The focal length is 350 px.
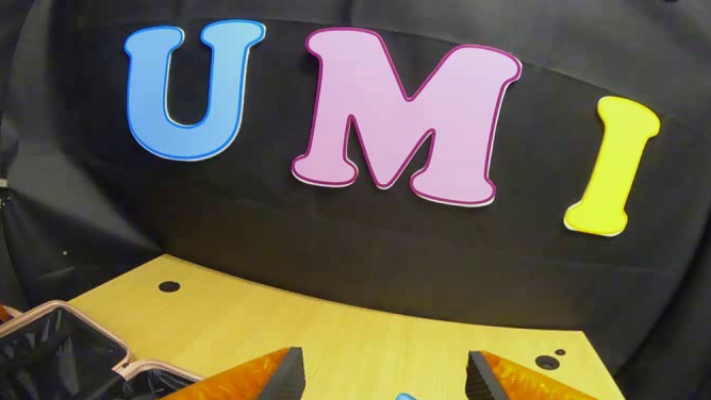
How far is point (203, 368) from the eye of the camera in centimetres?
48.5

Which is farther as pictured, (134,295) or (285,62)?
(134,295)

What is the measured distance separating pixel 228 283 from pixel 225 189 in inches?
10.94

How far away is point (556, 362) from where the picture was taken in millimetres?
546

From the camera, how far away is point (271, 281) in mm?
754

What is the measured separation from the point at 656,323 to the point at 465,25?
0.943 metres

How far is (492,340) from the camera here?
2.077 ft

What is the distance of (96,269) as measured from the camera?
748 millimetres

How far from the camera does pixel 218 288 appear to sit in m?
0.741

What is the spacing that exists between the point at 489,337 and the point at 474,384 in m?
0.634

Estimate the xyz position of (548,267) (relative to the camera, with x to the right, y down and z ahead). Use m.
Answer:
(0.390, 0.156, 0.599)

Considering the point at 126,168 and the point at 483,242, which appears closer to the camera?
the point at 483,242

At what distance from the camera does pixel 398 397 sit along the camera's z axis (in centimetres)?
32.4

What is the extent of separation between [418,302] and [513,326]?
0.240 metres

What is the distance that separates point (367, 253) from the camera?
667 millimetres

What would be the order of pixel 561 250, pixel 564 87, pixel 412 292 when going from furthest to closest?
pixel 412 292 > pixel 561 250 > pixel 564 87

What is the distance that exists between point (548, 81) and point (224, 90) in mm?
592

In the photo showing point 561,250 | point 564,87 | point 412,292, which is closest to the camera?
point 564,87

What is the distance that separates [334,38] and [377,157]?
0.835 feet

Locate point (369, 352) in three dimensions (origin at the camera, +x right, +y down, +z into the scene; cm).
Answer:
(2.3, 32.8, 58.6)

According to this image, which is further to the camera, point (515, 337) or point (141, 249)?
point (141, 249)

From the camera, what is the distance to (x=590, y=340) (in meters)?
0.634

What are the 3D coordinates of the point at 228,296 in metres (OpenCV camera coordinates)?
(-0.296, 0.248, 0.718)
